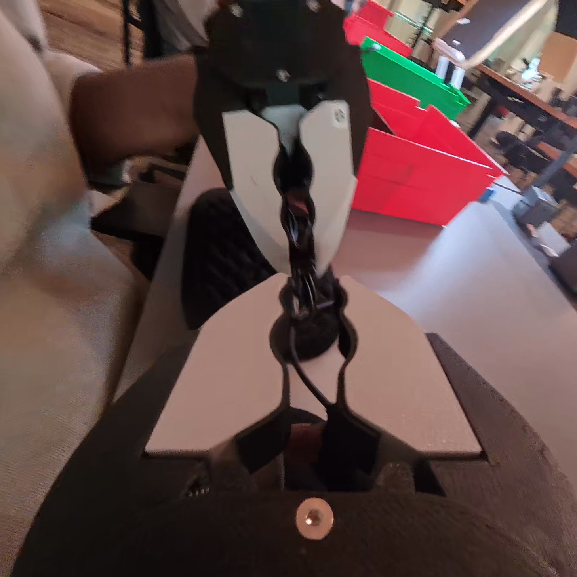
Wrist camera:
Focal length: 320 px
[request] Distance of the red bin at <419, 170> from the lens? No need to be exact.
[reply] From the lens, the red bin at <419, 170> is about 37 centimeters away.
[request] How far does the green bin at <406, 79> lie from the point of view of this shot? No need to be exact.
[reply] Along the camera's viewing axis, the green bin at <406, 79> is 76 centimeters out.
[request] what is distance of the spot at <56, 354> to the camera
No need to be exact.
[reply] Relative to the camera, the spot at <56, 354> sits at a depth of 18 centimeters.
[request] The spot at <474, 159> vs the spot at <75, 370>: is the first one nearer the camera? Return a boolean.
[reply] False
